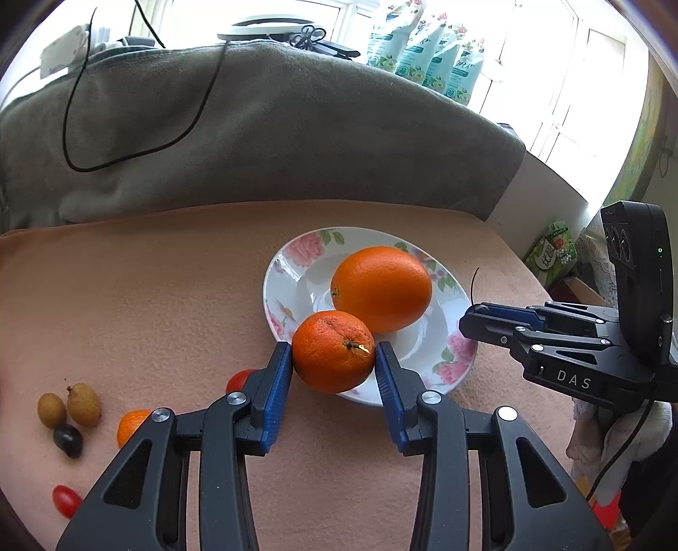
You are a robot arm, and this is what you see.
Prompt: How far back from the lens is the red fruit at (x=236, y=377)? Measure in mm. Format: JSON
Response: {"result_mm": 138}

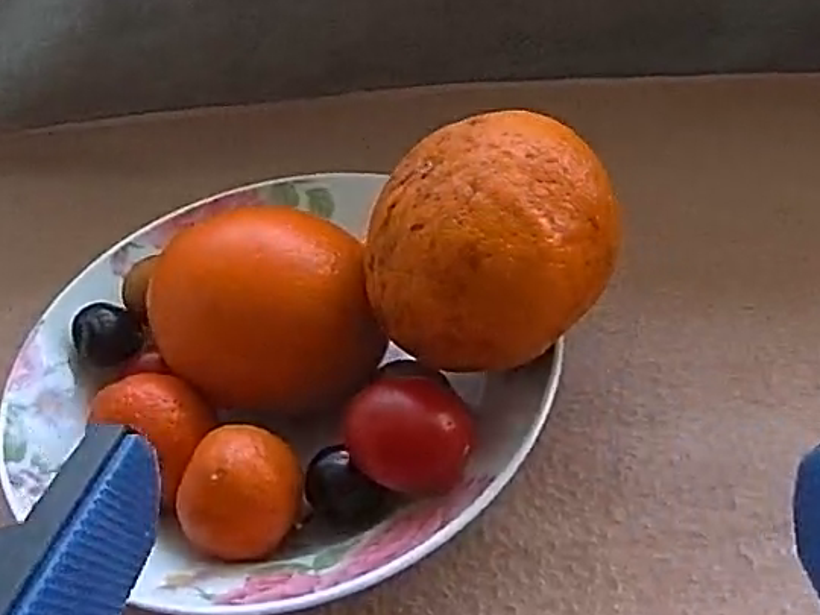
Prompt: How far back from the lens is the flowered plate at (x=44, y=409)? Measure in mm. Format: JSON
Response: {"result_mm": 275}

